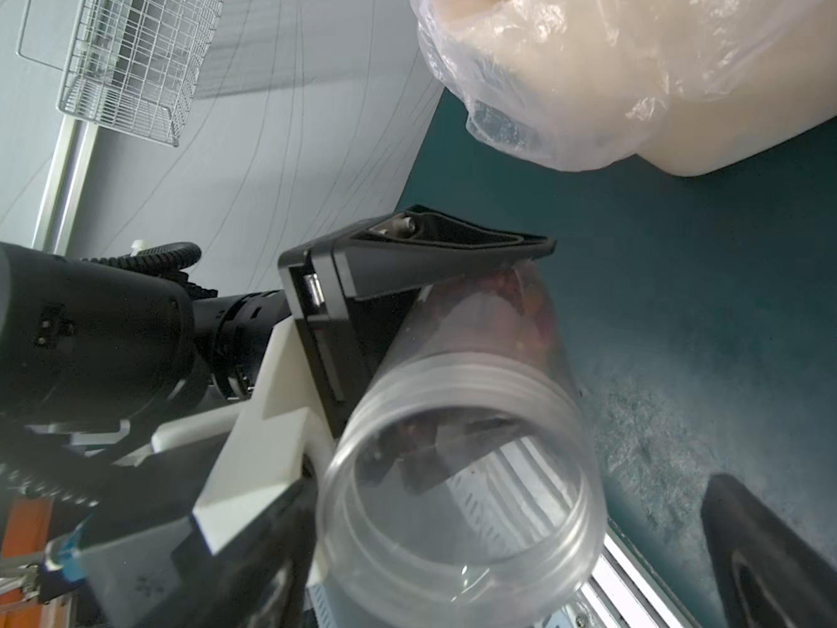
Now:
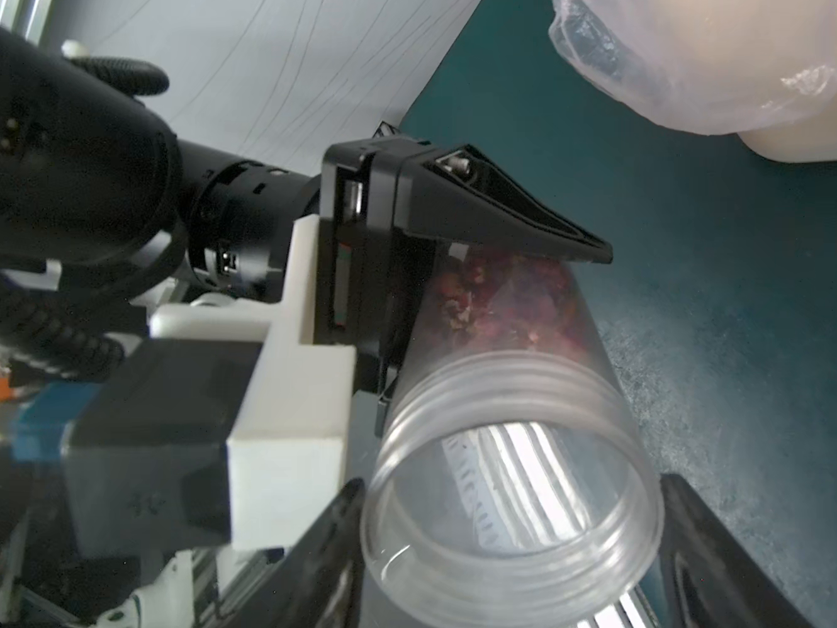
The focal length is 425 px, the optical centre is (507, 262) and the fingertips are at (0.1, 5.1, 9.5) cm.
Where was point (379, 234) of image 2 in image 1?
[338, 309]
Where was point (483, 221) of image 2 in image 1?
[424, 262]
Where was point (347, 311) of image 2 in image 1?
[340, 385]
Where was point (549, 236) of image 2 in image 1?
[487, 251]
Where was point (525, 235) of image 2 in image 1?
[465, 259]
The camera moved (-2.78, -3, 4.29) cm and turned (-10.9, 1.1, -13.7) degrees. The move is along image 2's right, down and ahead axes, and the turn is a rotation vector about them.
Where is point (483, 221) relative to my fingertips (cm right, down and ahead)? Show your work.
Same point in image 1: (424, 262)
Lens distortion: small
Without the rotation = (424, 262) rotated by (10.9, -1.1, 13.7) degrees = (426, 159)
Shift in y = 159 − 221 = -62 px
Pixels from centre = 159 − 262 = -103 px
Depth = (focal length × move down − pixels from centre × move ahead) / shift = (425 × (-3) − (-103) × 4.29) / (-62) = (-1275 − (-441.87)) / (-62) = -833.13 / (-62) = 13.4 cm
Right of the camera = (x − centre x) × depth / focal length = (483 − 507) × 13.4 / 425 = -0.8 cm
Down from the camera = (y − centre y) × depth / focal length = (221 − 262) × 13.4 / 425 = -1.3 cm
Offset = (right, down, depth) − fingertips = (-0.8, -1.3, 13.4) − (0.1, 5.1, 9.5) = (-0.9, -6.4, 3.9) cm
Between the fingers? no
